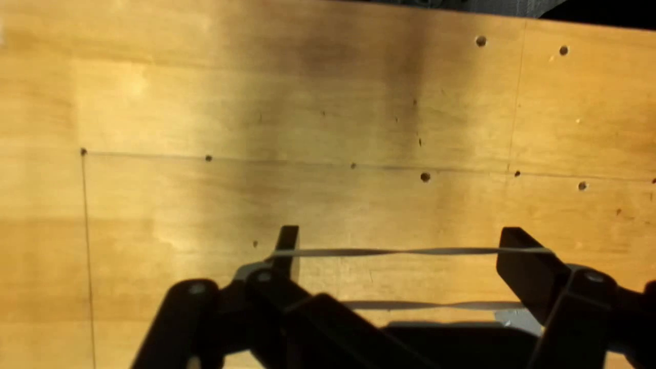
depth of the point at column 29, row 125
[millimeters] ~310 mm.
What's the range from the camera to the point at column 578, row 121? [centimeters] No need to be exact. ~35 cm.
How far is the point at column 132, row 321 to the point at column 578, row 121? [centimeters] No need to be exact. ~45 cm.
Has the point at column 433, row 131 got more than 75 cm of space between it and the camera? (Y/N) N.
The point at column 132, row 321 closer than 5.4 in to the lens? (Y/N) N.
